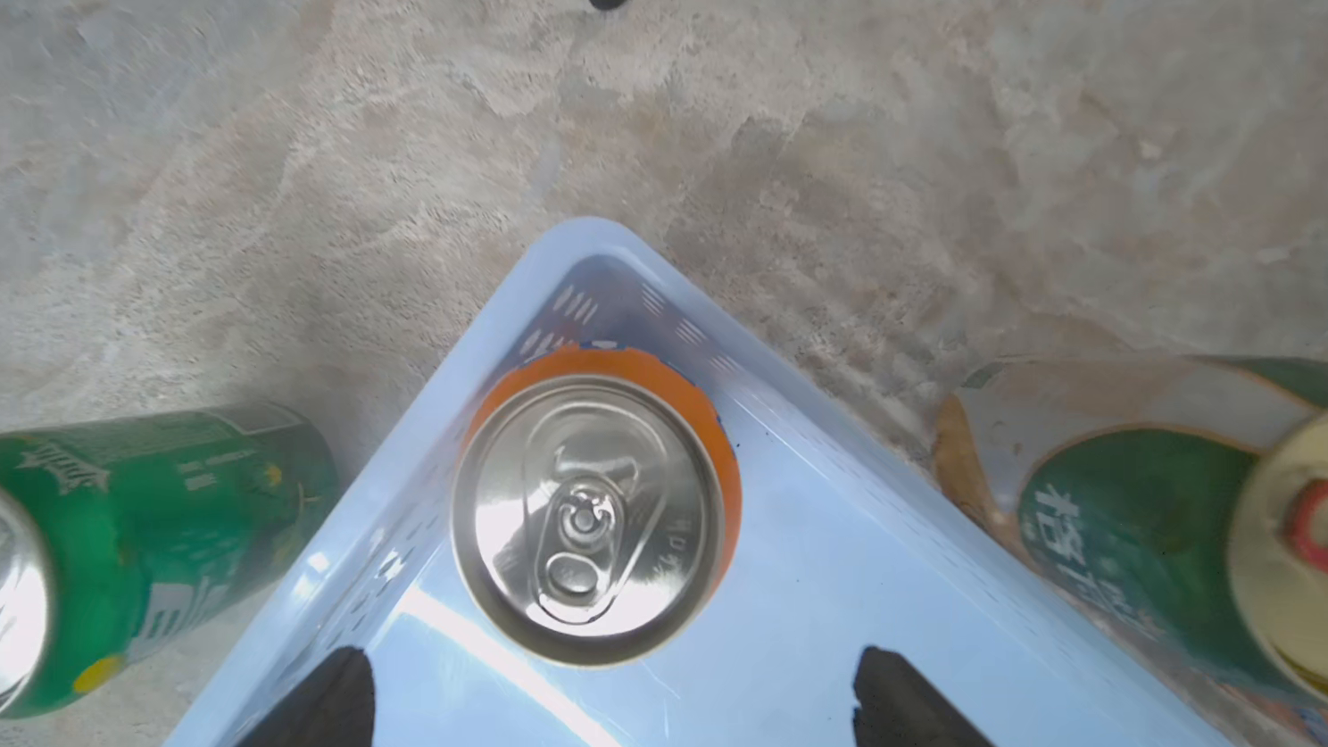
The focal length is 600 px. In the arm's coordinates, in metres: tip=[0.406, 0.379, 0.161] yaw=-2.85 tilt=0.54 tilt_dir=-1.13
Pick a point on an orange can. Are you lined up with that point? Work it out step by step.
Orange can: pixel (586, 516)
Spot straight below the gripper: (628, 608)
Error right in the image ~ -0.008 m
Error up in the image ~ 0.017 m
Image right, in the arm's axes = (cos(yaw), sin(yaw)) = (cos(-2.85), sin(-2.85)) = (-0.958, -0.287)
Image up, in the arm's axes = (-sin(yaw), cos(yaw)) = (0.287, -0.958)
Move = error right * image right + error up * image up = -0.008 * (-0.958, -0.287) + 0.017 * (0.287, -0.958) = (0.013, -0.014) m
Target = tip + move = (0.406, 0.379) + (0.013, -0.014) = (0.419, 0.365) m
Distance to move = sqrt(0.013**2 + (-0.014)**2) = 0.019 m
Lined up (within 0.02 m)? 0.019 < 0.02, so yes
